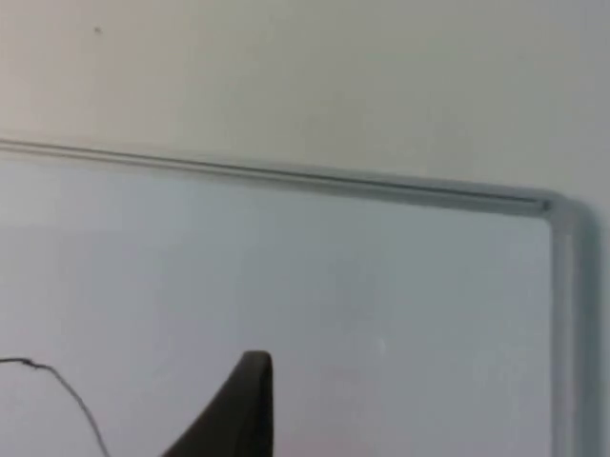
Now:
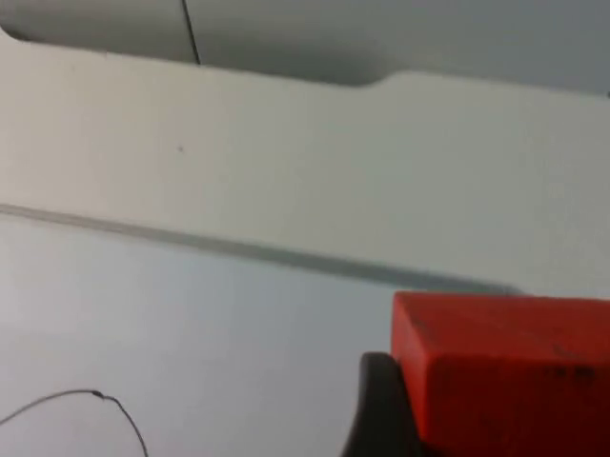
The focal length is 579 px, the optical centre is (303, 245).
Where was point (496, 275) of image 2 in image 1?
[527, 174]
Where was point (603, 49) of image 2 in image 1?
out of view
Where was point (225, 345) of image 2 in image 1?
[179, 294]
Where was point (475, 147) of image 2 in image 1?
out of view
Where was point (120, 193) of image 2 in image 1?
[27, 96]
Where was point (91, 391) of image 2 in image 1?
[22, 360]
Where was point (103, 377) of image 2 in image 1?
[32, 344]
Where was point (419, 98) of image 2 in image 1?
out of view
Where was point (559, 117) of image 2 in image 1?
out of view
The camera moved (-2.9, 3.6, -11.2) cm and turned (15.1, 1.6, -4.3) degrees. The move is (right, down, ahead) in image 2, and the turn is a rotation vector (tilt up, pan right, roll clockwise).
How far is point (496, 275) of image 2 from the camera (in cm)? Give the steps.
Match in image 1: (527, 174)
Lens distortion: small
With the camera's turn undone = (527, 174) rotated by (-15.1, -1.6, 4.3) degrees = (509, 344)
Shift in y = 344 - 275 = 69 px
Pixels from centre = 344 - 245 = 99 px
Depth = (focal length * move down - pixels from centre * move ahead) / shift = (579 * 3.6 - 99 * (-11.2)) / 69 = (2084.4 - (-1108.8)) / 69 = 3193.2 / 69 = 46.3 cm
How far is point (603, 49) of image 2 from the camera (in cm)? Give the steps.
Match in image 1: out of view, so can't triangulate
Estimated depth ≈ 50.4 cm
